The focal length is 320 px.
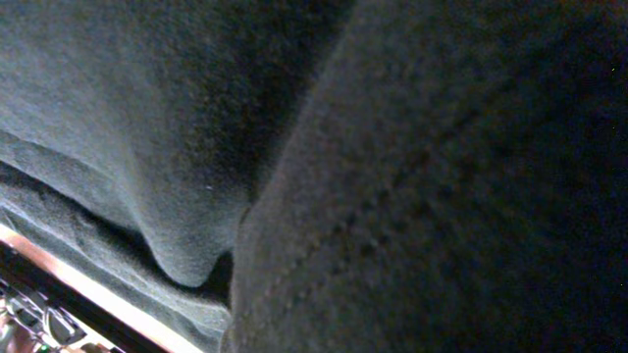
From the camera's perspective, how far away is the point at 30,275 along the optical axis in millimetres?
379

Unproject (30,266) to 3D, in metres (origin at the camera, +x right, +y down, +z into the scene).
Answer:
(-0.343, 0.111, 0.386)

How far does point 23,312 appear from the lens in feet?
1.289

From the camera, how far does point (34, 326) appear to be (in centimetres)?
39.5

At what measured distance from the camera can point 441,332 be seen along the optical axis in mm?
47

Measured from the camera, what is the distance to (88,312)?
0.347m

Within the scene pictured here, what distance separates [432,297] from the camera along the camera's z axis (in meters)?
0.047

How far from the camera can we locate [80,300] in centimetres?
35.0

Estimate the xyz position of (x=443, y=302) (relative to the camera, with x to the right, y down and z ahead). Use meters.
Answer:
(0.019, 0.019, 0.046)

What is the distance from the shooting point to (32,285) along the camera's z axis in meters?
0.372

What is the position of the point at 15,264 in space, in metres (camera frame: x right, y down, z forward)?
(-0.365, 0.110, 0.389)

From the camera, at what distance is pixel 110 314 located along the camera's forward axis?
0.345m
